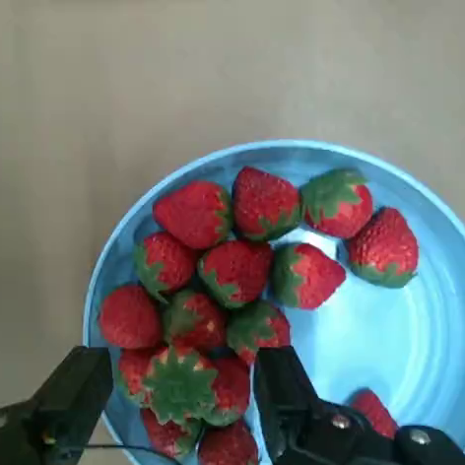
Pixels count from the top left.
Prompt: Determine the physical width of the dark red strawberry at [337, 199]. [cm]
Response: I'd say 2.9 cm.

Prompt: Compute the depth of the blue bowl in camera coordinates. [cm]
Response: Approximately 19.4 cm.

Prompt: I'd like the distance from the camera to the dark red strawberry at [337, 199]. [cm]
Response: Close to 16.2 cm.

